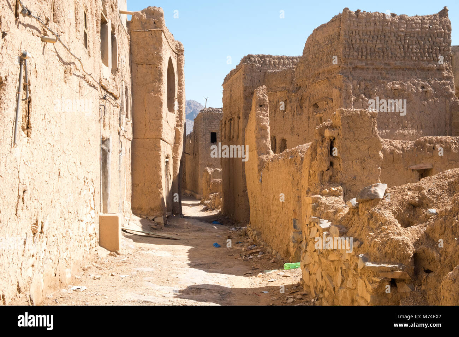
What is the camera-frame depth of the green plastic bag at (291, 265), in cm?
690.6
